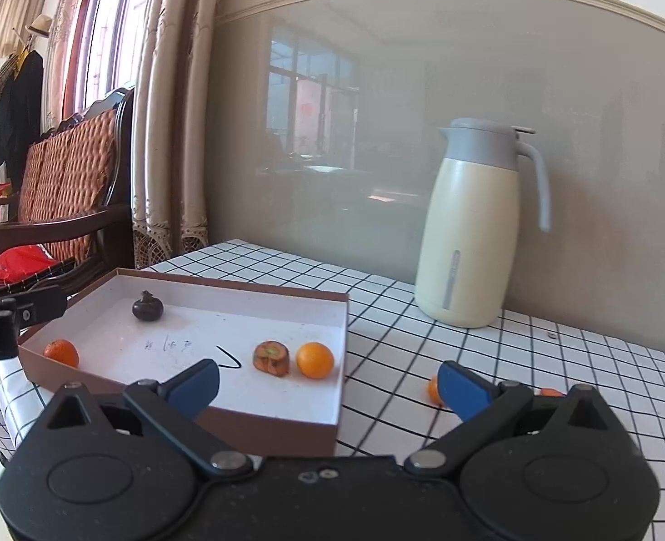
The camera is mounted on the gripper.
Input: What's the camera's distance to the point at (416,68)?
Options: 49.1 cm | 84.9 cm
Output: 49.1 cm
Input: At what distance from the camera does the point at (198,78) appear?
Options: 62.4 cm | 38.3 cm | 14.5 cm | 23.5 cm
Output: 62.4 cm
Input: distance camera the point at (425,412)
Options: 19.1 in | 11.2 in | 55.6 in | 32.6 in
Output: 11.2 in
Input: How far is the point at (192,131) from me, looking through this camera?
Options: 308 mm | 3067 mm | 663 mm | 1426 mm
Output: 663 mm
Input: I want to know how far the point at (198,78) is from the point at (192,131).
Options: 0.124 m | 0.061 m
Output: 0.124 m
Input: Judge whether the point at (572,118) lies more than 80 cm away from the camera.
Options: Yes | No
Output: No
